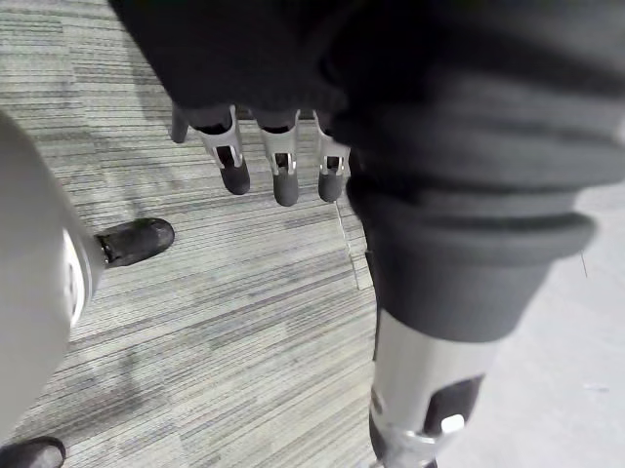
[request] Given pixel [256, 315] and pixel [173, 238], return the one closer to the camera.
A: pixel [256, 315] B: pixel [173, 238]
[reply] B
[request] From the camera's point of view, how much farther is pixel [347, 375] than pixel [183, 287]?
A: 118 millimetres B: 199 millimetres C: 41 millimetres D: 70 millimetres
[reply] B
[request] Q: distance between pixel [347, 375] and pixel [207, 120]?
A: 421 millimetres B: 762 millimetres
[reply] B
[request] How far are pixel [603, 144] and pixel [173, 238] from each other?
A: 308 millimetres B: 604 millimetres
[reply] B
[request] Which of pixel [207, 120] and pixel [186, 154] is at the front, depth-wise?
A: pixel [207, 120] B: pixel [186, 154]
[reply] A
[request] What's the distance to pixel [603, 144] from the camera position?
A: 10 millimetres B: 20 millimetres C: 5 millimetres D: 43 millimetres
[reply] D
